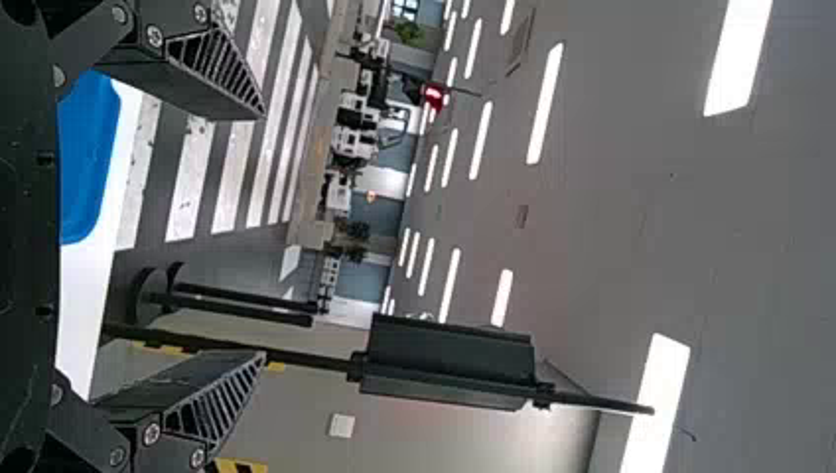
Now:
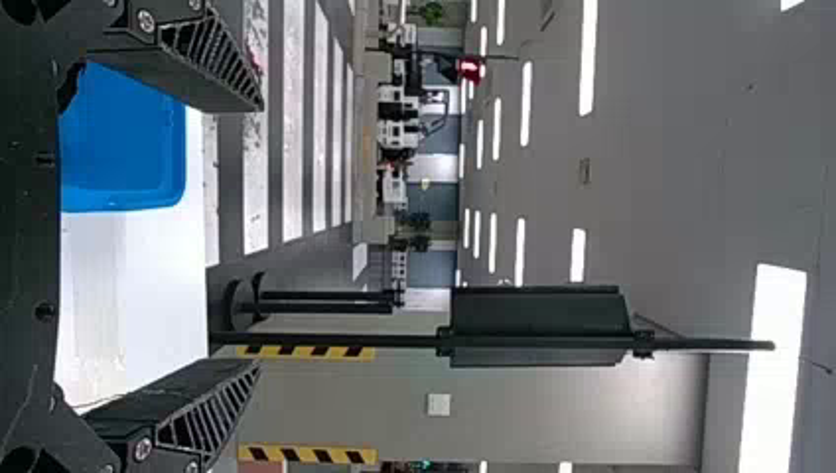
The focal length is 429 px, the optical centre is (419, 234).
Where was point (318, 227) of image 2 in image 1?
[252, 223]
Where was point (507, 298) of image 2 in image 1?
[427, 333]
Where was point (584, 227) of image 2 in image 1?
[513, 269]
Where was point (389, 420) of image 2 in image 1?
[287, 436]
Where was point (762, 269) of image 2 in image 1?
[656, 339]
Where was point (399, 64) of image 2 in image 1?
[366, 74]
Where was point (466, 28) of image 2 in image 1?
[438, 54]
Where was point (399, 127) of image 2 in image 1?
[355, 135]
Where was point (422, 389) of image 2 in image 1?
[328, 408]
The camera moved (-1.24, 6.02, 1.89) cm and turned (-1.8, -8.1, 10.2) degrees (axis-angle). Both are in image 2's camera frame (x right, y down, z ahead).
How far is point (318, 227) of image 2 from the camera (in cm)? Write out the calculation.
In image 1: (252, 223)
Lens distortion: small
With the camera's turn undone = (252, 223) rotated by (1.8, 8.1, -10.2) degrees = (318, 234)
Shift in y = 234 − 227 = 7 px, too small to triangulate
Depth by eye ≈ 419.2 cm
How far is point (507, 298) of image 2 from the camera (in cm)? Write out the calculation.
In image 1: (427, 333)
Lens distortion: small
With the camera's turn undone = (427, 333) rotated by (1.8, 8.1, -10.2) degrees = (504, 312)
Shift in y = 312 − 298 = 14 px
Pixels from centre = 312 − 234 = 78 px
Depth = (focal length × move down − pixels from centre × move ahead) / shift = (429 × 6.02 − 78 × 1.89) / 14 = (2582.58 − 147.42) / 14 = 2435.16 / 14 = 173.9 cm
